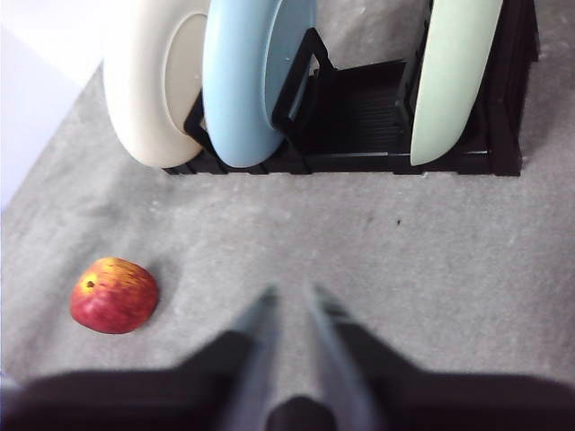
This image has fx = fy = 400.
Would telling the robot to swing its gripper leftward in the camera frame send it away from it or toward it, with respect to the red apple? toward it
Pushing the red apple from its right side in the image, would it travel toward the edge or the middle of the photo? the edge
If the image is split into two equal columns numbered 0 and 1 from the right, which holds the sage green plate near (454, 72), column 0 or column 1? column 0
